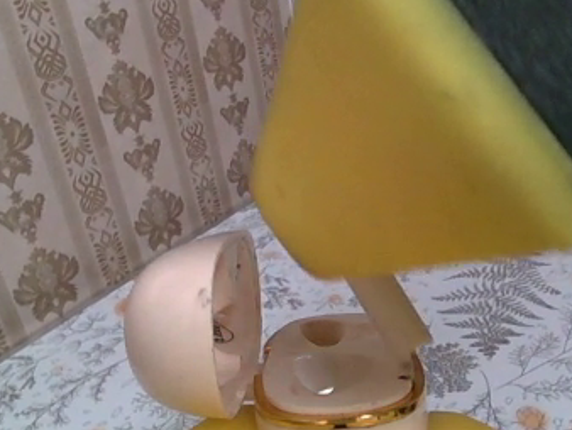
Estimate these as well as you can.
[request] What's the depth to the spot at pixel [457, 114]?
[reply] about 4.9 cm
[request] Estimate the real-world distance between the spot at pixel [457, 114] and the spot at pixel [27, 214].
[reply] about 61.8 cm
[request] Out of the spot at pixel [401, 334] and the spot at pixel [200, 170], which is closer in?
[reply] the spot at pixel [401, 334]
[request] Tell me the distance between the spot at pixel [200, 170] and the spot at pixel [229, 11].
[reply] about 18.5 cm
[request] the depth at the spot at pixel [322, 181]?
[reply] about 6.5 cm
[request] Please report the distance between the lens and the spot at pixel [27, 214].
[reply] about 61.6 cm
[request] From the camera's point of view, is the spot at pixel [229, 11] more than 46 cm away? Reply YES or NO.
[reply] YES
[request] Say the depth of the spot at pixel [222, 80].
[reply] about 76.9 cm
